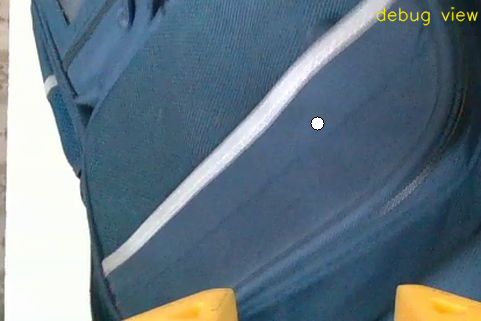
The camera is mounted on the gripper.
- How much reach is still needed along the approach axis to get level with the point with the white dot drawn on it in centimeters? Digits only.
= 10.4
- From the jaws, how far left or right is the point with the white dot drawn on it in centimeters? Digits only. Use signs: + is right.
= +0.3
